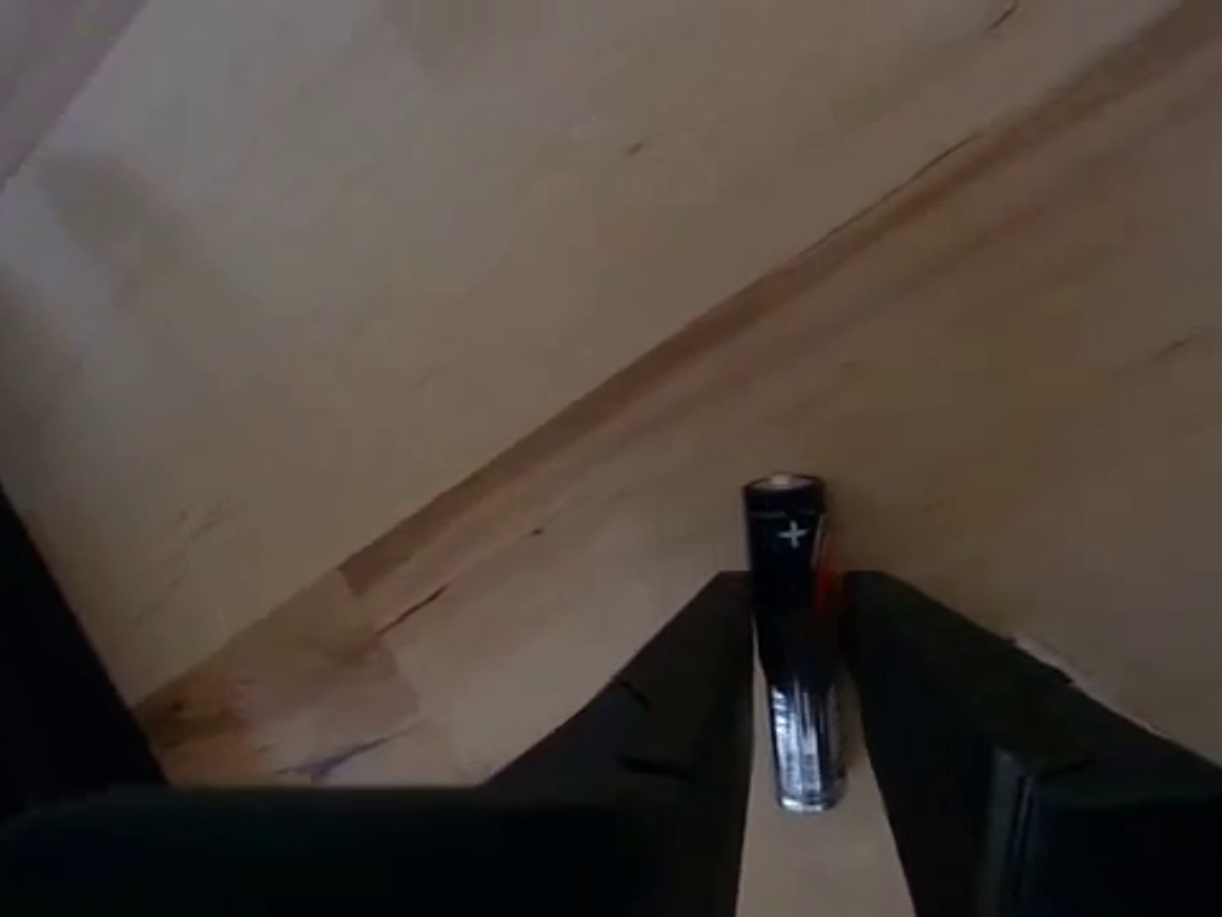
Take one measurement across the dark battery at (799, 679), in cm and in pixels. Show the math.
Real size ≈ 4.5 cm
Endpoints: (783, 474), (810, 811)
Apparent size = √((810 − 783)² + (811 − 474)²) = 338 px
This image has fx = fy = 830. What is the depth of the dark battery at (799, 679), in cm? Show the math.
Distance = focal length × real size ÷ apparent size = 830 × 4.5 ÷ 338 = 11.1 cm
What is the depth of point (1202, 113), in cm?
8.2
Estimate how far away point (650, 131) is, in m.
0.102
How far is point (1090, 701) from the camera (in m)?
0.068
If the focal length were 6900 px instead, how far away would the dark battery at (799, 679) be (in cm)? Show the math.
Distance = focal length × real size ÷ apparent size = 6900 × 4.5 ÷ 338 = 91.9 cm
